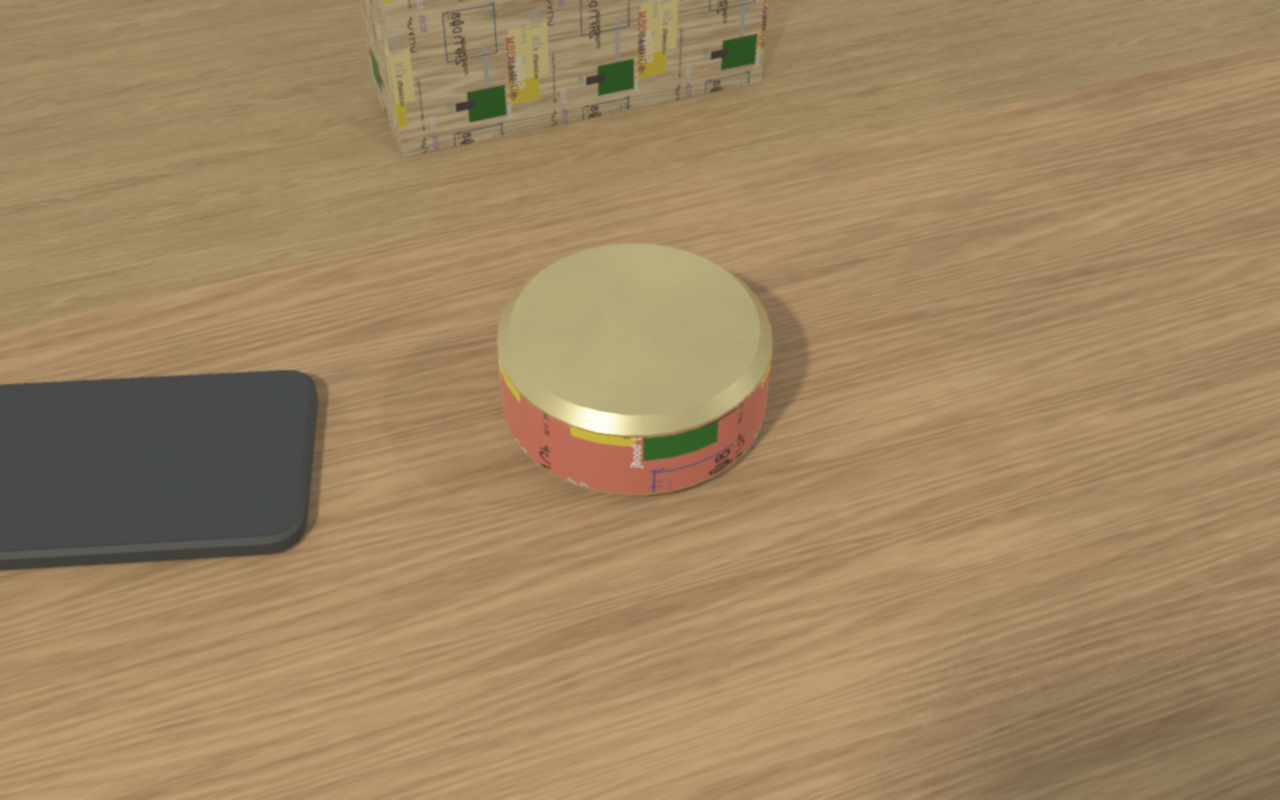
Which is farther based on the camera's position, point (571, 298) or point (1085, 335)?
point (1085, 335)

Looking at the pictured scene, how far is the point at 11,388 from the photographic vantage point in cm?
46.4

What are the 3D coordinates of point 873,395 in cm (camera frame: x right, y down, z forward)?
(7.6, -0.1, 47.8)

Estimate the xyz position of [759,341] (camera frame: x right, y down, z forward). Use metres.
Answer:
(0.036, -0.018, 0.445)

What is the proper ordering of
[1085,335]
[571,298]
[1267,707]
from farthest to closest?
[1085,335] → [571,298] → [1267,707]

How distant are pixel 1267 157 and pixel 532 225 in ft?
0.943

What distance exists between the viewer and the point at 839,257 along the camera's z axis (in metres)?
0.526

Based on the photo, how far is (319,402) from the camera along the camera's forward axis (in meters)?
0.473

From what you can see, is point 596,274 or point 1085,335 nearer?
point 596,274

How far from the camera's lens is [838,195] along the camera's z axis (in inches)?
21.67

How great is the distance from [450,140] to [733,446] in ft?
4.401

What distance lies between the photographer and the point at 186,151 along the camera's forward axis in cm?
172.5

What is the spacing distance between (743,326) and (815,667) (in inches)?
4.23

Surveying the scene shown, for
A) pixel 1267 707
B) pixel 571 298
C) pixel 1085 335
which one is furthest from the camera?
pixel 1085 335

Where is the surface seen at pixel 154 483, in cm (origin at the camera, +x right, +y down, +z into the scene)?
(-14.5, 2.5, 43.8)

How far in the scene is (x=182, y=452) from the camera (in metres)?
0.447

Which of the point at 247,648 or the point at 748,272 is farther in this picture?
the point at 748,272

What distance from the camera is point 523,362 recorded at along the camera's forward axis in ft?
1.434

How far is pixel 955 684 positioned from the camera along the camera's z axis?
1.318 feet

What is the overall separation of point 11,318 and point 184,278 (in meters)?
0.178

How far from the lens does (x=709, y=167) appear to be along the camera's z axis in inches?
67.51

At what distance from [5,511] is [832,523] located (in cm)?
24.5

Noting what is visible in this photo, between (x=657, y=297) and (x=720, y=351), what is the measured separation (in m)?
0.030
